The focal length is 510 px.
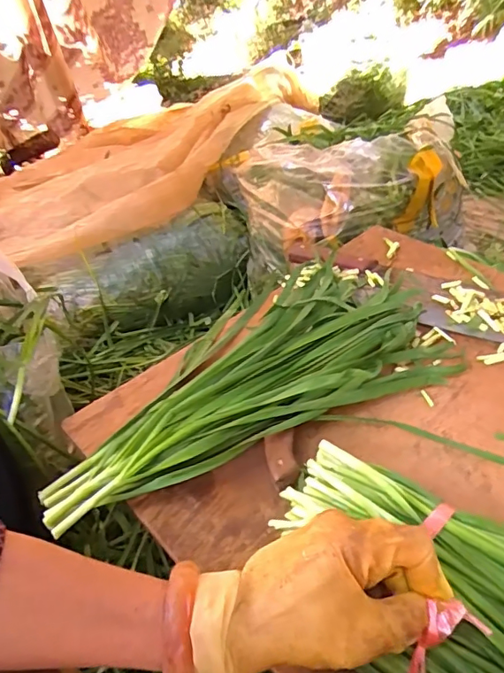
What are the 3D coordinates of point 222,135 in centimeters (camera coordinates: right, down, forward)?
(-7.5, -51.0, 128.3)

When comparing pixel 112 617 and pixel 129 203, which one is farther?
pixel 129 203

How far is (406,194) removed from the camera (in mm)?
846

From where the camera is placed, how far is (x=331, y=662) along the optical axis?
0.250 meters

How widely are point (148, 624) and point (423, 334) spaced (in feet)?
1.453

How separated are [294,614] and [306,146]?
868 mm

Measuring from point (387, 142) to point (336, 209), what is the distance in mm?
132

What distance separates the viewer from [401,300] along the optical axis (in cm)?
58.8

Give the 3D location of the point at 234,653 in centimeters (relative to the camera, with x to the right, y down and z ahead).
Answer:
(-0.9, 15.8, 25.3)

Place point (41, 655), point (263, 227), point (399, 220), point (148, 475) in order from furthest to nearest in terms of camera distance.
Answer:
point (263, 227)
point (399, 220)
point (148, 475)
point (41, 655)

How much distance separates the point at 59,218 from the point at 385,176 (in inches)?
27.20

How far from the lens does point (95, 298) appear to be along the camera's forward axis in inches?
40.00

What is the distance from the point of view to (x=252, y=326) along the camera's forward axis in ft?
1.976

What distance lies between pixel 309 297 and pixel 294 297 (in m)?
0.022

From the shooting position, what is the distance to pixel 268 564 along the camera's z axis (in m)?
0.278

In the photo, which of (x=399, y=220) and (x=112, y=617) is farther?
(x=399, y=220)

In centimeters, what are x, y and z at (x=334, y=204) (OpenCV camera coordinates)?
(14.2, -22.6, 87.1)

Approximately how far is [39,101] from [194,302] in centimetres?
156.6

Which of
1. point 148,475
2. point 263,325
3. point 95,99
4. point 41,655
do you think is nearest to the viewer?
point 41,655

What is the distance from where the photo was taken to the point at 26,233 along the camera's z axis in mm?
1116

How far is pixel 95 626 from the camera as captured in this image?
253mm

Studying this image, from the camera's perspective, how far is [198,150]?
46.17 inches
